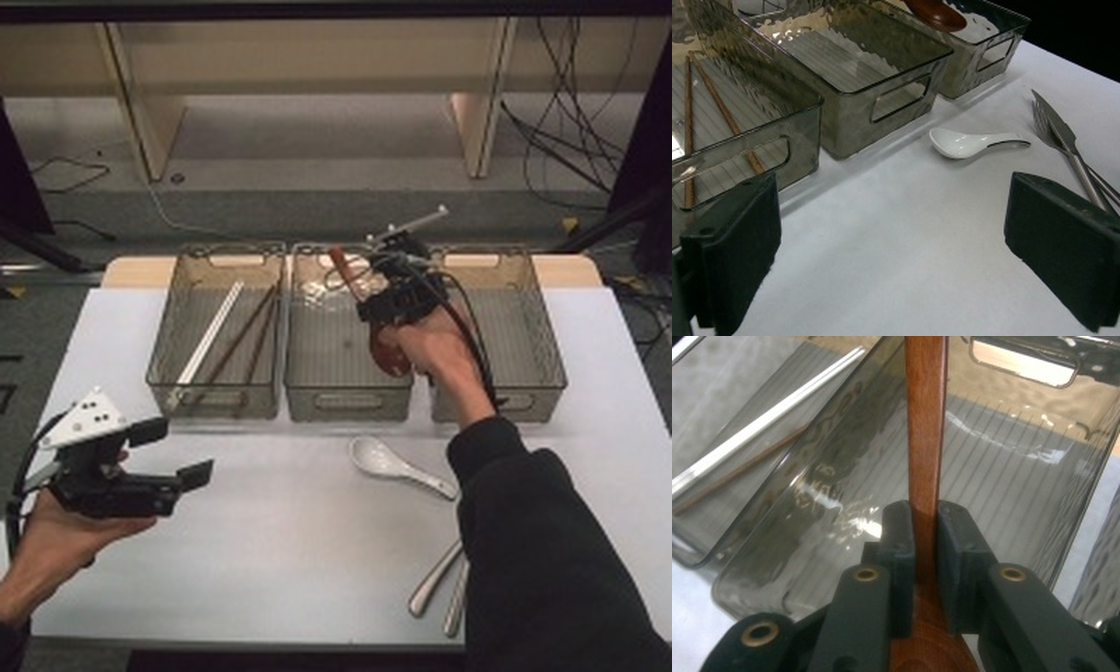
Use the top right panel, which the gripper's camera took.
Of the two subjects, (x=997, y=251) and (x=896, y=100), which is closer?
(x=997, y=251)

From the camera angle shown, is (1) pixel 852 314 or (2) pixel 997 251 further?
(2) pixel 997 251

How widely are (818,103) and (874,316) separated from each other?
15.5 centimetres

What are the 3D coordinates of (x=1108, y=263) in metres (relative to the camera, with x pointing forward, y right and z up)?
(0.067, 0.044, -0.020)

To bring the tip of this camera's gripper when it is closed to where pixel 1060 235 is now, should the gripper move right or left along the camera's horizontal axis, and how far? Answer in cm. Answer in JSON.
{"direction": "right", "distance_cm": 4.1}

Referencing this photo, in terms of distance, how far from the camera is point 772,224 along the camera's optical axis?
0.281 ft

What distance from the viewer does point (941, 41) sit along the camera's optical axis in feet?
1.183

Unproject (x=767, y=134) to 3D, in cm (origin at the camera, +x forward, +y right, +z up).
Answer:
(19.8, -8.7, 2.3)

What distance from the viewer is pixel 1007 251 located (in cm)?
25.8

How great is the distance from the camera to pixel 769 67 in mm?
265

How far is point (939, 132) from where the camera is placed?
324 mm

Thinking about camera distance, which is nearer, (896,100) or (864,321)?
(864,321)

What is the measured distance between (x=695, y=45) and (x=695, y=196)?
0.769ft

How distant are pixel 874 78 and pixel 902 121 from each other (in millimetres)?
101

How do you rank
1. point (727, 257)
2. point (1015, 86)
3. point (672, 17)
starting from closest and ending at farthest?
point (727, 257) < point (672, 17) < point (1015, 86)

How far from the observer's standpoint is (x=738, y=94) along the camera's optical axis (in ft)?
1.058

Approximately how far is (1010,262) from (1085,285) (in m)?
0.192

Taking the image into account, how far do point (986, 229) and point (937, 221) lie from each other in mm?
44

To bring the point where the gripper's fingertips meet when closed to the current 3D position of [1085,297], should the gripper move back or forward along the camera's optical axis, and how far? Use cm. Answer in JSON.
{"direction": "back", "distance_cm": 4.1}

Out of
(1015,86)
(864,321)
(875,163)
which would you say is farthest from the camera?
(1015,86)

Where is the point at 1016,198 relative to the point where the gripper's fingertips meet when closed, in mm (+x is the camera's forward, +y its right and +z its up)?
(-22, 36, -1)

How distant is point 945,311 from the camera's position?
21.4 centimetres

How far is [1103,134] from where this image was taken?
41.3 cm

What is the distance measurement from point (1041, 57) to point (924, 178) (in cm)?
38.3

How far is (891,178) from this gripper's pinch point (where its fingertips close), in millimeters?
173

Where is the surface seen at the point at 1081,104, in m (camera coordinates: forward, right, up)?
(0.454, 0.262, 0.091)

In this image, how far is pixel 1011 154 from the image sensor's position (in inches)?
13.66
